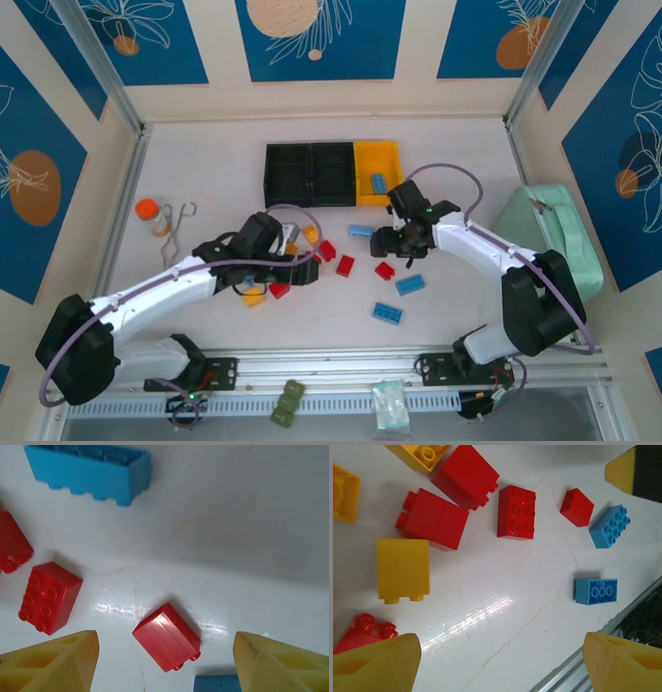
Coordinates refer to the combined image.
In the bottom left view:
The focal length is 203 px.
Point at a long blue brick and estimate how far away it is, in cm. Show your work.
Location: (87, 468)
Opposite edges: (28, 460), (150, 481)
Size in pixels = sqrt((150 - 28)^2 + (481 - 460)^2) = 124 px
Actual size: about 6.9 cm
Distance from the camera = focal length * actual size / size in pixels = 203 * 6.9 / 124 = 11.3 cm
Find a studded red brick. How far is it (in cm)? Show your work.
Location: (49, 597)
Opposite edges: (36, 629), (60, 567)
Size in pixels = sqrt((60 - 36)^2 + (629 - 567)^2) = 66 px
Actual size: about 5.2 cm
Distance from the camera = focal length * actual size / size in pixels = 203 * 5.2 / 66 = 16.0 cm
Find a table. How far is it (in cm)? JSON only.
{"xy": [241, 548], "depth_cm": 12.8}
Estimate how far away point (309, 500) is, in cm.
11.4
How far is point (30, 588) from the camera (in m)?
0.152
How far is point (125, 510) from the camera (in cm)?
14.0
